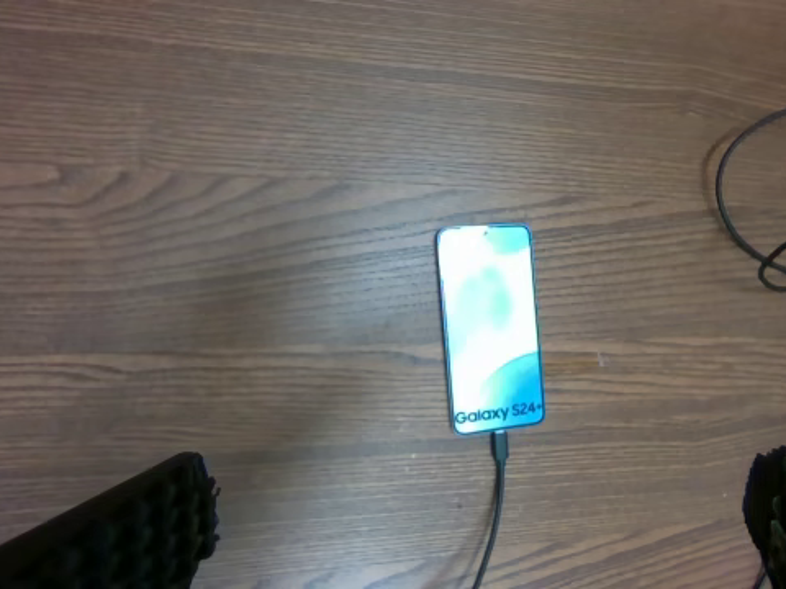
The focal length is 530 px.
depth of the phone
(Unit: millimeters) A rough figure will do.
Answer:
That's 411 mm.
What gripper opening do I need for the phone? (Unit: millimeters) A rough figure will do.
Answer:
Somewhere near 74 mm.
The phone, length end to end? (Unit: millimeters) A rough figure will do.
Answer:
About 157 mm.
